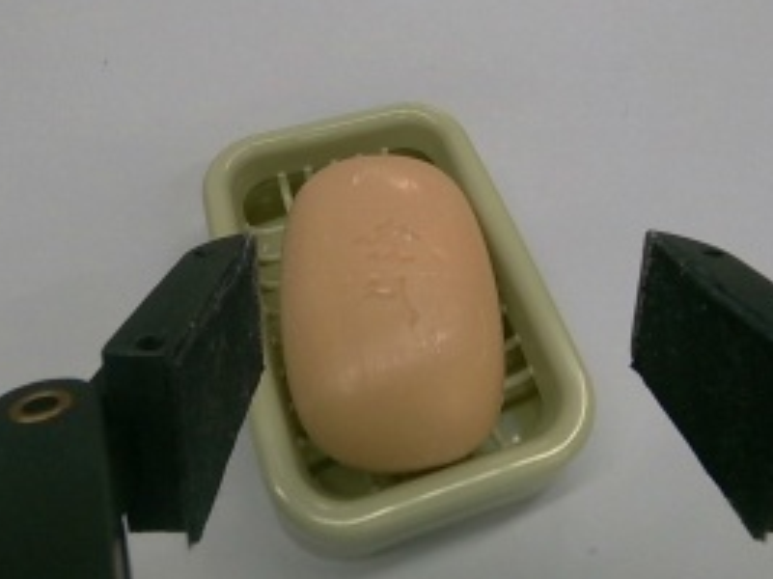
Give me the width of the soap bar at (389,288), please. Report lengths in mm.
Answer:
Looks like 55 mm.
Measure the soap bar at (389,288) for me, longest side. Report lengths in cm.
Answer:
around 8.3 cm
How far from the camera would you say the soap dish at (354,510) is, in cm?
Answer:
Roughly 14.4 cm.
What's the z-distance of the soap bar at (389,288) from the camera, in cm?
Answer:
Approximately 15.5 cm.
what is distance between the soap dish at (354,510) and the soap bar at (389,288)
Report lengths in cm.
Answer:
That's roughly 5.2 cm.
